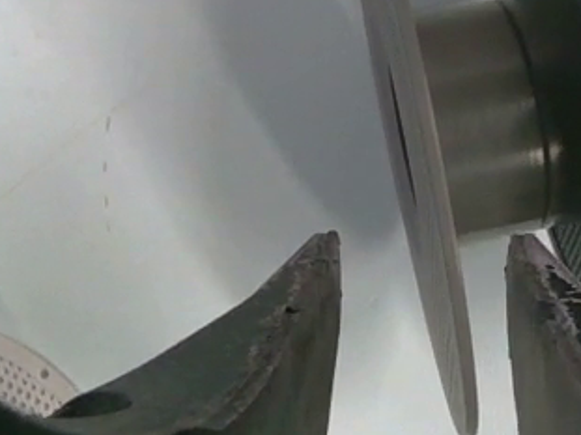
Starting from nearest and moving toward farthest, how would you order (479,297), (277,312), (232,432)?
(232,432), (277,312), (479,297)

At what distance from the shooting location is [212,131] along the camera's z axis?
0.38 metres

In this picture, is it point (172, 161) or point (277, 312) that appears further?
point (172, 161)

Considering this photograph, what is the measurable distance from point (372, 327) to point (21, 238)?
0.532 ft

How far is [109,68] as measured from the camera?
381 millimetres

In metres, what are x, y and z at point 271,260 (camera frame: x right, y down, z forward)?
(-0.007, 0.019, 0.376)

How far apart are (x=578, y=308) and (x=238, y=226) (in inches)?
11.12

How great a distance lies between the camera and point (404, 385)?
372 mm

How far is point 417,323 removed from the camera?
0.37 metres

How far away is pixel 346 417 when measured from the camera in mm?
375

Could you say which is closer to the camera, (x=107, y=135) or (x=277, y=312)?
(x=277, y=312)

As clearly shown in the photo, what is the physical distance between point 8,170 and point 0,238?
1.19 inches

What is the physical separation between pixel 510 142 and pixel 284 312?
0.14 m

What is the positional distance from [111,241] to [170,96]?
0.232 ft

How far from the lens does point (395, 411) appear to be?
0.37 meters

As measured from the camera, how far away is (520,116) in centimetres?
22.4

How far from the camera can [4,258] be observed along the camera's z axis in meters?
0.39

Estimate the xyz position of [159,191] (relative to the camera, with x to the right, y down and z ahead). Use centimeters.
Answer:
(-5.7, -1.3, 38.0)

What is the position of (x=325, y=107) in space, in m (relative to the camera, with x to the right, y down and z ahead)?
(0.017, -0.051, 0.371)

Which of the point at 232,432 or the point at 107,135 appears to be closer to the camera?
the point at 232,432

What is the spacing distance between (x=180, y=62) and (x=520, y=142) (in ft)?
0.65

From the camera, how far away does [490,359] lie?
0.37 meters

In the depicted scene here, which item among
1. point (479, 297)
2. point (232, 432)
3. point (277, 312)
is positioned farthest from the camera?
point (479, 297)
